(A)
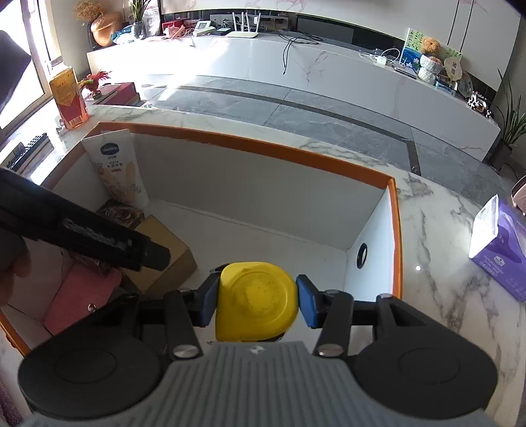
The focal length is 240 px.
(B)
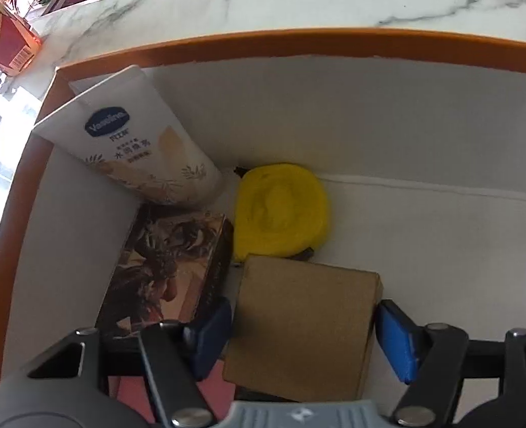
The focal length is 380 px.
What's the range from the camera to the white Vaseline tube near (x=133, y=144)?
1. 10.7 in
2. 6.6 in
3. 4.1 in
2
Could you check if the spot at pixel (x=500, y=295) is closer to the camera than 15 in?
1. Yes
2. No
1
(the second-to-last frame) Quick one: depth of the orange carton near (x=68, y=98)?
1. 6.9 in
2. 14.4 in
2
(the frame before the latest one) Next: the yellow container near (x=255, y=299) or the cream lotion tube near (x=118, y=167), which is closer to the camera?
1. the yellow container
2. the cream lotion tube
1
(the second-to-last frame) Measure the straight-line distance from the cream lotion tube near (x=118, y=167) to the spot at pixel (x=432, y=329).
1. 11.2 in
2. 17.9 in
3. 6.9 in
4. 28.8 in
1
